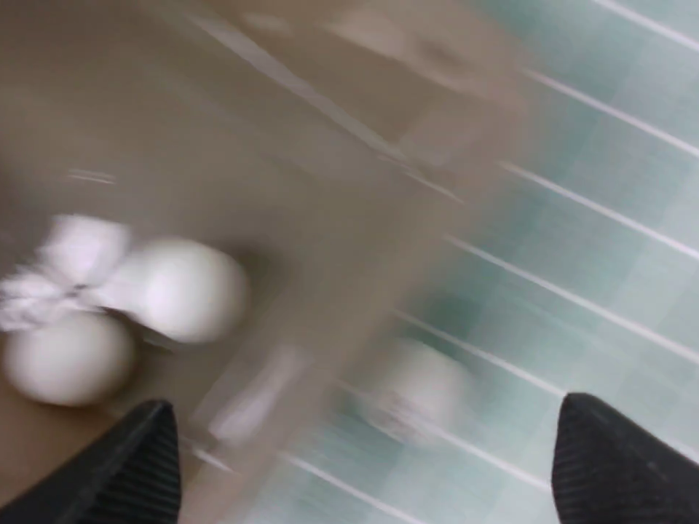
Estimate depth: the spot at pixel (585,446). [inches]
4 inches

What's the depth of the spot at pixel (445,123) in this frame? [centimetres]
29 centimetres

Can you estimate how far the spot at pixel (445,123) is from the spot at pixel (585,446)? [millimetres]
209 millimetres

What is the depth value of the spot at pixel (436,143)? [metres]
0.29 metres

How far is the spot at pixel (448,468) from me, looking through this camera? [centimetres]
29 centimetres

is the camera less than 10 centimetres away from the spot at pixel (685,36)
no

